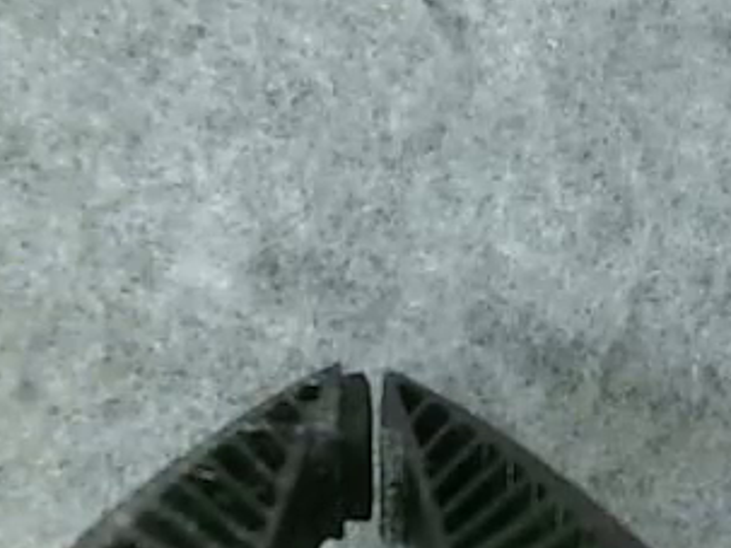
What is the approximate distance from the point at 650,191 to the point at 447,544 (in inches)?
2.40

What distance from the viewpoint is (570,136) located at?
143mm

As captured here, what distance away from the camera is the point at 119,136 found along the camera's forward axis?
142mm

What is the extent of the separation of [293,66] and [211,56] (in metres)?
0.011

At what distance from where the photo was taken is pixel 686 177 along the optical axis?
0.143 metres

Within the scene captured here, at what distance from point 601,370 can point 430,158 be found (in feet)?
0.116

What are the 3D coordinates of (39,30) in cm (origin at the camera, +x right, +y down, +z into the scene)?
(-4.1, -3.1, 14.3)

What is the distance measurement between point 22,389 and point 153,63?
44 mm

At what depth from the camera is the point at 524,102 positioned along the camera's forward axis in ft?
0.468

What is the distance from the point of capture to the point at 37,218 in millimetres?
141

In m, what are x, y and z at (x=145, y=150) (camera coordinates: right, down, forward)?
(-0.028, -0.016, 0.142)

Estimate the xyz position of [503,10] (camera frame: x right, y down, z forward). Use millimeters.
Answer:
(18, -35, 144)

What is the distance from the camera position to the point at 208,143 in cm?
14.2

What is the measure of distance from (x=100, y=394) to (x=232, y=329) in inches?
0.71

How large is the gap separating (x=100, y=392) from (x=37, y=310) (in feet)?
0.042

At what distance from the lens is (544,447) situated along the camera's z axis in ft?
0.458

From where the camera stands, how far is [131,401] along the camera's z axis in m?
0.139

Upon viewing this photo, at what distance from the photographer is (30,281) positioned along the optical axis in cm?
14.0
